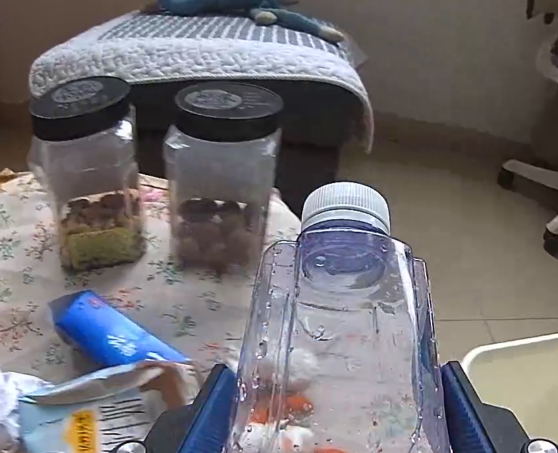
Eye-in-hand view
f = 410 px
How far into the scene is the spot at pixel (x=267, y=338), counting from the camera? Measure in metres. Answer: approx. 0.110 m
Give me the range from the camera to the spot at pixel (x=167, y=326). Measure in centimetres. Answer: approx. 33.5 cm
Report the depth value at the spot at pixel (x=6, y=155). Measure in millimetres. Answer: approx. 1038 mm
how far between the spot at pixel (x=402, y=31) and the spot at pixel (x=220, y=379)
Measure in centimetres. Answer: approx. 123.2 cm
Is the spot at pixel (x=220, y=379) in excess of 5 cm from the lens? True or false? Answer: true
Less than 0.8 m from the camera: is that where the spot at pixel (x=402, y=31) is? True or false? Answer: false
